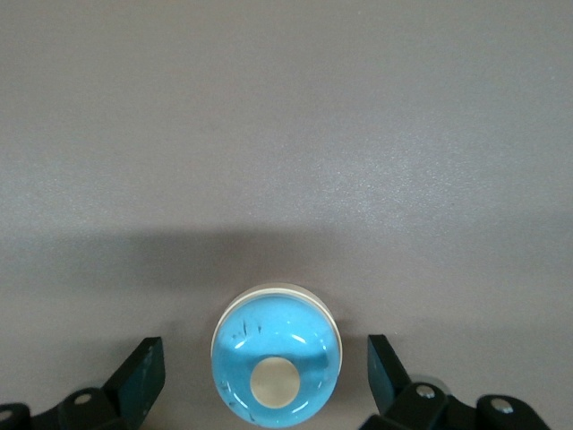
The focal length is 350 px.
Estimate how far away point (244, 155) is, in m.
0.179
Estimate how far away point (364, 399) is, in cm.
17.7
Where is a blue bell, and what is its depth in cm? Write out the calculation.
Position in the image: (275, 369)
Edges: (211, 355), (341, 355)
Size in pixels = 341 - 211 = 130 px
Physical size ≈ 5.7 cm
Distance = focal length × physical size / size in pixels = 350 × 5.7 / 130 = 15.3 cm
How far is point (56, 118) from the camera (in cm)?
18.1
